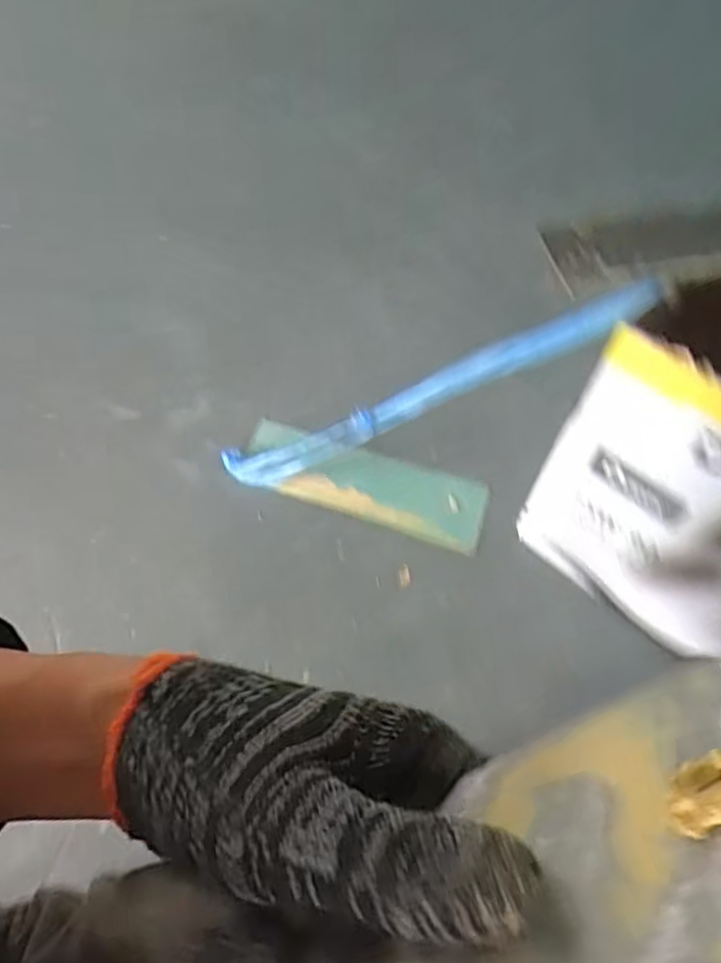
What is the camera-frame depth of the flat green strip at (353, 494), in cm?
94.1
